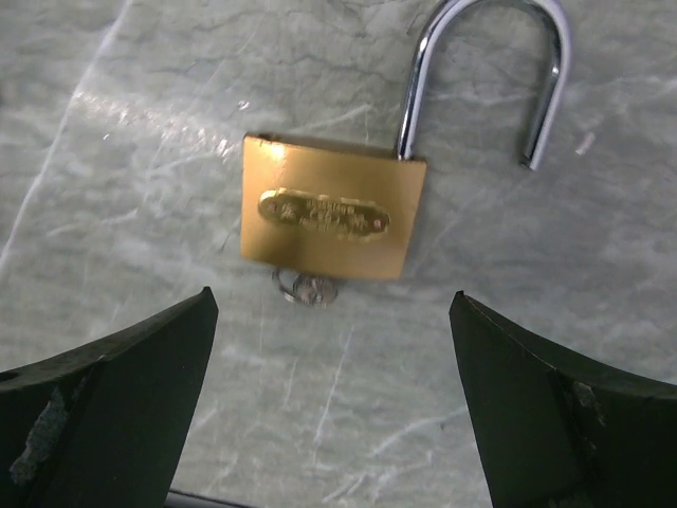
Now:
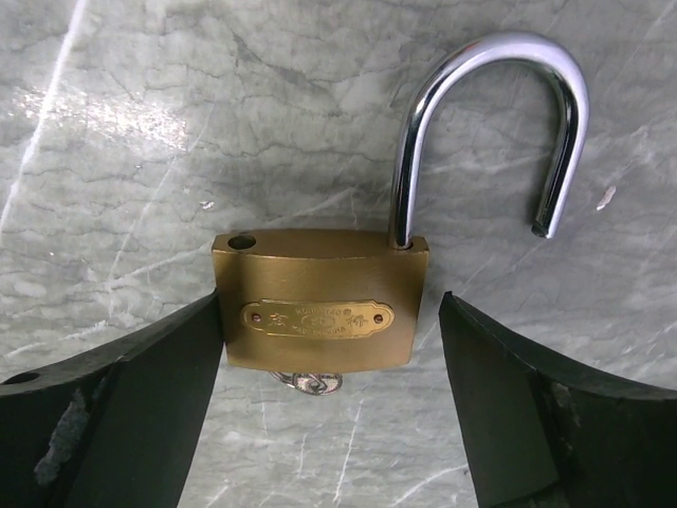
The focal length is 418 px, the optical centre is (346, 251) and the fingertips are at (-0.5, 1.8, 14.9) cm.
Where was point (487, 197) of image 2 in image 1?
[481, 129]
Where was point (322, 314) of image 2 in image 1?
[328, 210]
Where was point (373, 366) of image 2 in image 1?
[368, 277]
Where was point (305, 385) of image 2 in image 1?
[303, 295]
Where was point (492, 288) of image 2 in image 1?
[480, 221]
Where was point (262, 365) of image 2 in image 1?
[269, 258]
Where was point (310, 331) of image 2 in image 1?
[316, 226]
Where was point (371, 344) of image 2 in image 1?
[368, 251]
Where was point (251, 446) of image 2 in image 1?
[245, 364]
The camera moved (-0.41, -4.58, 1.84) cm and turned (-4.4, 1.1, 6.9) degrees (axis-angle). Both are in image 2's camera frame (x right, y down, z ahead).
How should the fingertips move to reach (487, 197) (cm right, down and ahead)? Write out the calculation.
Same point in image 1: (481, 129)
Lens distortion: small
With the camera's turn undone = (481, 129) rotated by (4.4, -1.1, -6.9) degrees = (458, 79)
Parallax in y = 79 - 197 = -118 px
Pixels from centre = 79 - 251 = -172 px
Depth = (focal length × move down - pixels from centre × move ahead) / parallax = (418 × (-4.58) - (-172) × 1.84) / (-118) = (-1914.44 - (-316.48)) / (-118) = -1597.96 / (-118) = 13.5 cm
Right of the camera = (x - centre x) × depth / focal length = (487 - 346) × 13.5 / 418 = 4.6 cm
Down from the camera = (y - centre y) × depth / focal length = (197 - 251) × 13.5 / 418 = -1.7 cm
From the fingertips = (right, down, depth) - fingertips = (4.6, -1.7, 13.5) - (-0.5, 1.8, 14.9) = (5.1, -3.5, -1.4) cm
Between the fingers? no
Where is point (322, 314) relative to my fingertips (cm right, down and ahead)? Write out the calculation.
Same point in image 1: (328, 210)
Lens distortion: small
With the camera's turn undone = (328, 210) rotated by (4.4, -1.1, -6.9) degrees = (313, 180)
Parallax in y = 180 - 314 = -134 px
Pixels from centre = 180 - 251 = -71 px
Depth = (focal length × move down - pixels from centre × move ahead) / parallax = (418 × (-4.58) - (-71) × 1.84) / (-134) = (-1914.44 - (-130.64)) / (-134) = -1783.8 / (-134) = 13.3 cm
Right of the camera = (x - centre x) × depth / focal length = (322 - 346) × 13.3 / 418 = -0.8 cm
Down from the camera = (y - centre y) × depth / focal length = (314 - 251) × 13.3 / 418 = 2.0 cm
From the fingertips = (right, down, depth) - fingertips = (-0.8, 2.0, 13.3) - (-0.5, 1.8, 14.9) = (-0.3, 0.2, -1.6) cm
Between the fingers? maybe
